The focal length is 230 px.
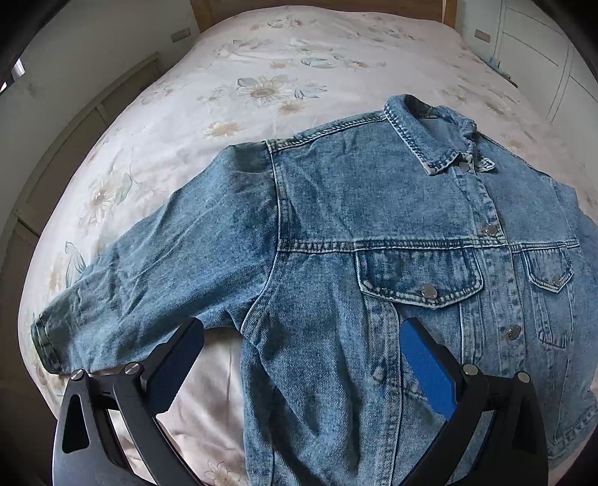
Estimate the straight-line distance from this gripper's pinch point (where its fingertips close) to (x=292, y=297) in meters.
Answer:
0.054

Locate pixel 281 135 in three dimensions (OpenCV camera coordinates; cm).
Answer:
(-2.8, -17.1, 30.5)

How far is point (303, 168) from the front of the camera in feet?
0.852

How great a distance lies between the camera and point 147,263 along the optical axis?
22.8 cm

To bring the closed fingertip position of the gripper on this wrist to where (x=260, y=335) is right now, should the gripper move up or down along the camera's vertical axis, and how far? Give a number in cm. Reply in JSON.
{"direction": "down", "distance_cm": 2.8}

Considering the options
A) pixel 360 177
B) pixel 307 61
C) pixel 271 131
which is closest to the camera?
pixel 360 177

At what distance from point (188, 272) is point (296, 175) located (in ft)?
0.524

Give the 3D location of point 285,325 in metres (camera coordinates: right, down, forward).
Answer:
(-0.012, 0.057, 0.173)

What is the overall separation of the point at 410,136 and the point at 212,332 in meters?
0.341

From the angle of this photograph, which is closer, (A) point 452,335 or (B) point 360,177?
(A) point 452,335

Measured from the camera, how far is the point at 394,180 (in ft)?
0.793

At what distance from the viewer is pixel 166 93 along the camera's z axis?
0.514 metres

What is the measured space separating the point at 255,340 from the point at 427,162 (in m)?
0.277

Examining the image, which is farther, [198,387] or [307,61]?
[307,61]

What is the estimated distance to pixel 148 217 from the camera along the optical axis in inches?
10.27

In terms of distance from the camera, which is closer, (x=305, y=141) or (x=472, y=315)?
(x=472, y=315)

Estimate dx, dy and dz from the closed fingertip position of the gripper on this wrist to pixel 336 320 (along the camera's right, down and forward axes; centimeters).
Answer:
(2.9, 1.9, 4.6)

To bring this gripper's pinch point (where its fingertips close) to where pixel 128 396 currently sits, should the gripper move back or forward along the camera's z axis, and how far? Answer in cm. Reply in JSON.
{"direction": "back", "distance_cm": 8.3}

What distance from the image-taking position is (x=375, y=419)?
14.0 centimetres

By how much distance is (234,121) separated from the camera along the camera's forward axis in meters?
0.343

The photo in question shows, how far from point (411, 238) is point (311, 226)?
0.100 meters

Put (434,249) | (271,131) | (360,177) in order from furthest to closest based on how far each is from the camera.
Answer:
(271,131)
(360,177)
(434,249)

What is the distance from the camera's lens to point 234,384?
0.173 meters

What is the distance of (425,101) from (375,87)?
10.8cm

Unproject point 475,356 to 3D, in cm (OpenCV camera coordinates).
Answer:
(16.0, 9.5, 14.9)

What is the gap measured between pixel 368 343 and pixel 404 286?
0.196 ft

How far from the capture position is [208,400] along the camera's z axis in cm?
16.4
